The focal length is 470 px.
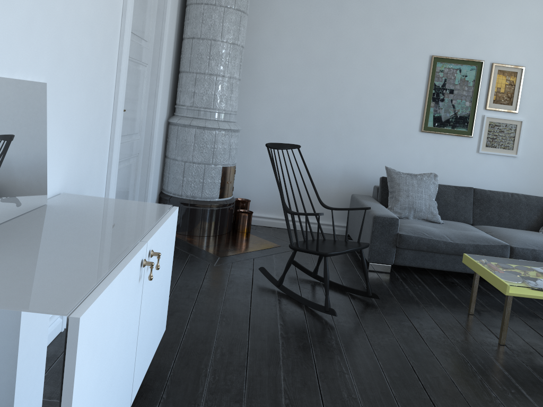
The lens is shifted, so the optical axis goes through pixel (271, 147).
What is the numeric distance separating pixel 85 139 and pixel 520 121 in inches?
175

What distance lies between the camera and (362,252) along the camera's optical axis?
10.8ft

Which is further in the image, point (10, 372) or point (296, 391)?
point (296, 391)

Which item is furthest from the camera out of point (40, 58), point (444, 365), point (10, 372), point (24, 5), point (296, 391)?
point (444, 365)

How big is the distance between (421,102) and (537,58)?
4.33ft

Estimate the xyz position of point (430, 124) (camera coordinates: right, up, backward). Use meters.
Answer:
(1.71, 0.25, -5.00)

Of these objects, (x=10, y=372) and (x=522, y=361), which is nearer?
(x=10, y=372)

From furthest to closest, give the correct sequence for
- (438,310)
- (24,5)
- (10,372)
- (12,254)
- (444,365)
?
(12,254), (438,310), (444,365), (24,5), (10,372)

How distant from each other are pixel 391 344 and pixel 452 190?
2406mm

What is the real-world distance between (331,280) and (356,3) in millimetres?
2873

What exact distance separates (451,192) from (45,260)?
6691 millimetres

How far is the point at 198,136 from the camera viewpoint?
14.1 feet

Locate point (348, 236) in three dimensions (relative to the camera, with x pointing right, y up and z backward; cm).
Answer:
(81, -94, -494)

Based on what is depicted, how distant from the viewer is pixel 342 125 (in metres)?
4.99

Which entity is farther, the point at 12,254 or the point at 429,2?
the point at 12,254

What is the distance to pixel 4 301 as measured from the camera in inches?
287

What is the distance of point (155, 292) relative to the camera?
1887 millimetres

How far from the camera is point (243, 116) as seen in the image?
496 centimetres

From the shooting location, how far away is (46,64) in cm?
192

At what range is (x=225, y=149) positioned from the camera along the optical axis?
441 cm

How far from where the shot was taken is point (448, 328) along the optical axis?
2977 millimetres

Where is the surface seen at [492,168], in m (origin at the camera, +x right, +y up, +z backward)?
(2.39, -0.23, -5.05)

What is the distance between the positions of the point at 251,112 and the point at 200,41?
1007 millimetres
